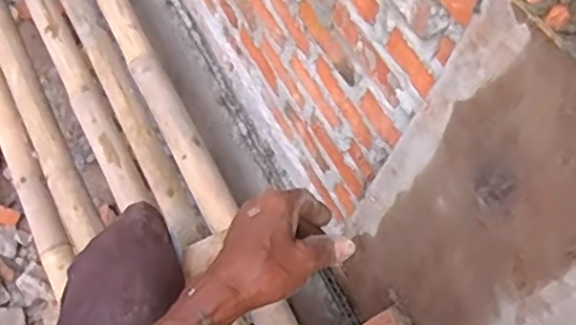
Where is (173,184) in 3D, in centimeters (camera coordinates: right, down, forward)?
(-20.0, 3.9, 106.6)

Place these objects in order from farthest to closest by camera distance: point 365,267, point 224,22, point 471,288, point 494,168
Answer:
point 224,22, point 365,267, point 471,288, point 494,168

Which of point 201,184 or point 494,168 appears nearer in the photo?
point 494,168

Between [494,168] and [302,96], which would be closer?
[494,168]

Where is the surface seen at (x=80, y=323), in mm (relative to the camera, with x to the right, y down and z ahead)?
(-161, 125, 467)

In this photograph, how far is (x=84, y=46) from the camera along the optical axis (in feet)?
3.876

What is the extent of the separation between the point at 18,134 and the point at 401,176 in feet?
2.299

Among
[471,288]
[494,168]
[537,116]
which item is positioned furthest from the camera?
[471,288]

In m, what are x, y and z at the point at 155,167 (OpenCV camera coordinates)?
(-0.235, 0.009, 1.076)

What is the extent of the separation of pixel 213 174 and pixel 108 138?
0.216 m

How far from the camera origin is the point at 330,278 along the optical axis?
1099 millimetres

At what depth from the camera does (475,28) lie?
586 mm

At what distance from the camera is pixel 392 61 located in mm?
748

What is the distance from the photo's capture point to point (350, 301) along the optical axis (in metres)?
1.061

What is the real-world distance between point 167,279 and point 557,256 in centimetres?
35.6

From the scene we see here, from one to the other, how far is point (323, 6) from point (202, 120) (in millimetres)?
548

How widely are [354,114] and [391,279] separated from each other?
243mm

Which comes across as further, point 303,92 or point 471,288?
point 303,92

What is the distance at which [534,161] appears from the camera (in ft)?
1.926

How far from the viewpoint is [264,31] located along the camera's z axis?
1064mm

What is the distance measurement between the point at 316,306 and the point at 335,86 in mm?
428

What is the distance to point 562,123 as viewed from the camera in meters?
0.547

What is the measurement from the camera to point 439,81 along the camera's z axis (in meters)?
0.668
